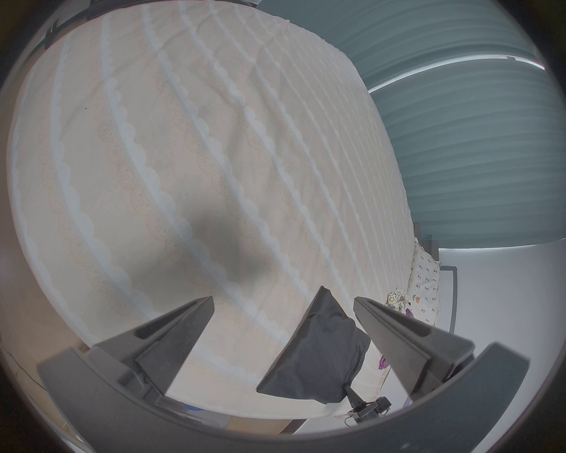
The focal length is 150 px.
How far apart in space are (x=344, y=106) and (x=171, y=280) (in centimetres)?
59.5

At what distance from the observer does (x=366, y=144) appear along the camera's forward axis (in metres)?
0.47

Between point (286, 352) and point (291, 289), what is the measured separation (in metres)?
0.10

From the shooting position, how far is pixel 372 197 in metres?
0.44

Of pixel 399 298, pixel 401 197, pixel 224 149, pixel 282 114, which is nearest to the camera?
pixel 224 149

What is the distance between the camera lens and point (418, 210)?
4.196ft

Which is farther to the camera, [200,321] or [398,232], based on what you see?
[398,232]

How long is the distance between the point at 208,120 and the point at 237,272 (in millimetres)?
179

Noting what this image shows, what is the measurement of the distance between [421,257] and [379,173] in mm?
1117

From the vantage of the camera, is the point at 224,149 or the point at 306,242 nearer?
the point at 224,149

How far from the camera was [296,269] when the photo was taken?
21.9cm

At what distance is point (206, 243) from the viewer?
5.66 inches

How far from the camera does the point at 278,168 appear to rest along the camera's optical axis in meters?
0.21

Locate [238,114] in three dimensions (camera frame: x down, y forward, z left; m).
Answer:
(-0.147, 0.169, 0.058)

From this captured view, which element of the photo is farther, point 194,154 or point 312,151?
point 312,151

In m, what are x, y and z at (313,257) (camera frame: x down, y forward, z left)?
(0.050, 0.244, -0.051)

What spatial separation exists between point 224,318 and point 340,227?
0.855 feet

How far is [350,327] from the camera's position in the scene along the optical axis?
11.38 inches

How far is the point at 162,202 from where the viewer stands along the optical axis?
4.65 inches

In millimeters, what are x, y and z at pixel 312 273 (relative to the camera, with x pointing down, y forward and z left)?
(77, 242, -50)

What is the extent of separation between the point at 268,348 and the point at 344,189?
33.0 cm

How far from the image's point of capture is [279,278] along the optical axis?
0.651 feet

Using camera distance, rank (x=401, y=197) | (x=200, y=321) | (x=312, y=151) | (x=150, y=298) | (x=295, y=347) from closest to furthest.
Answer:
(x=200, y=321), (x=150, y=298), (x=295, y=347), (x=312, y=151), (x=401, y=197)
